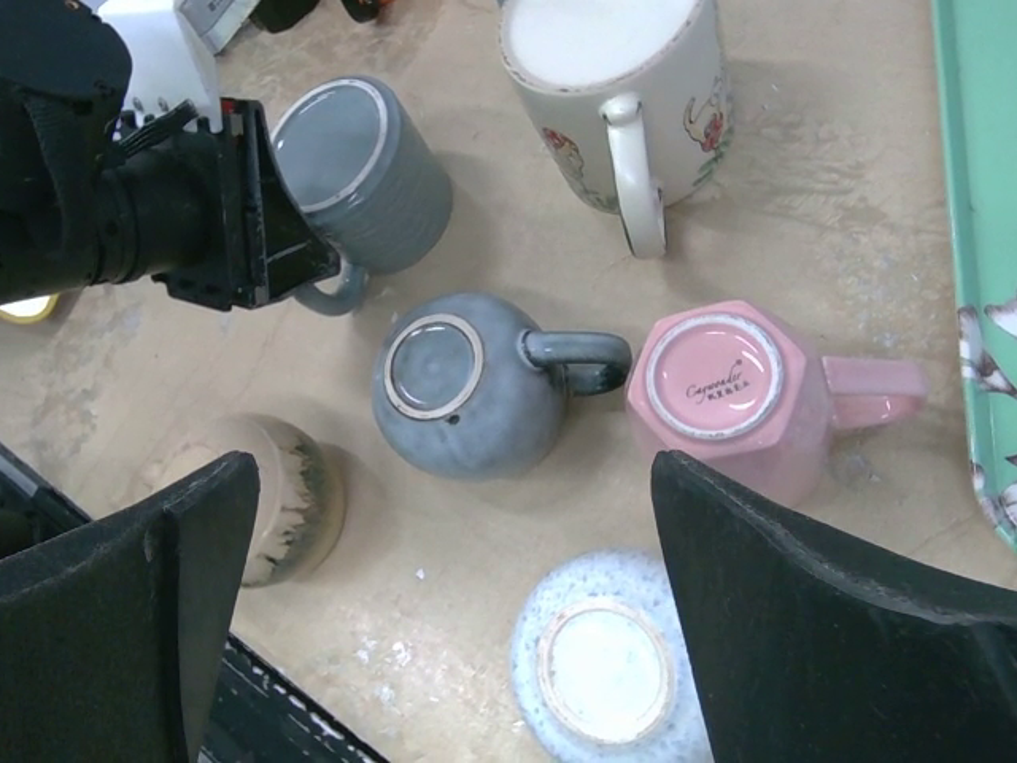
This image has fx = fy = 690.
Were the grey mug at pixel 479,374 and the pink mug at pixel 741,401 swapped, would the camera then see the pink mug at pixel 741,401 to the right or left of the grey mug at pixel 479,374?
left
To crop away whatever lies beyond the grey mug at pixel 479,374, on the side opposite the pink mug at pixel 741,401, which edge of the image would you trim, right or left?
left
